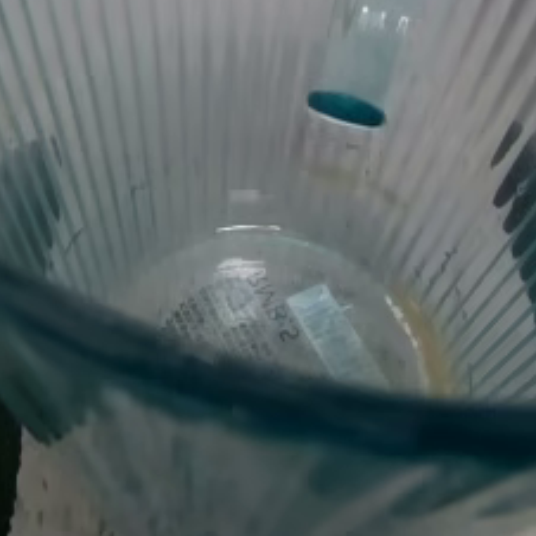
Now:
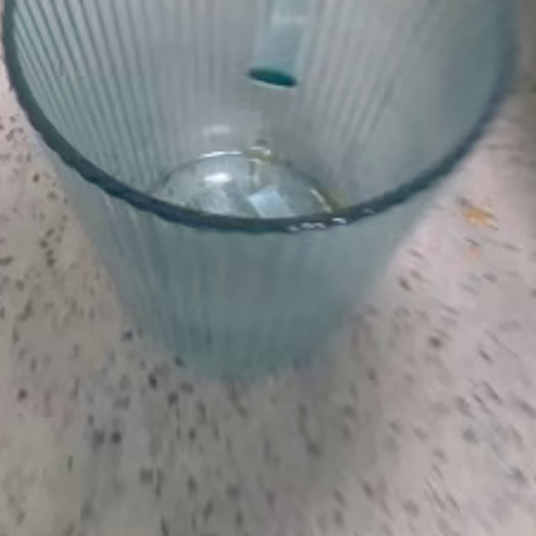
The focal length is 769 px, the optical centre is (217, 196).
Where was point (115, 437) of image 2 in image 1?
out of view
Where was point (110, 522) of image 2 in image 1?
out of view
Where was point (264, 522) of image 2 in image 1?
out of view
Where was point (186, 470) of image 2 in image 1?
out of view
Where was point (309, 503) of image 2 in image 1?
out of view
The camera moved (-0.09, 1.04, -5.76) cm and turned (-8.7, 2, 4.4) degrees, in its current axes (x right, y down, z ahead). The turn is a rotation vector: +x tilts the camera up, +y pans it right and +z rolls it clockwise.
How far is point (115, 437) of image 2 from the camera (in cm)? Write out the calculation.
Same point in image 1: out of view, so can't triangulate
Depth: about 20.1 cm
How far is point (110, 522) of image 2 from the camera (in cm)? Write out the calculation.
Same point in image 1: out of view, so can't triangulate
Depth: about 19.1 cm
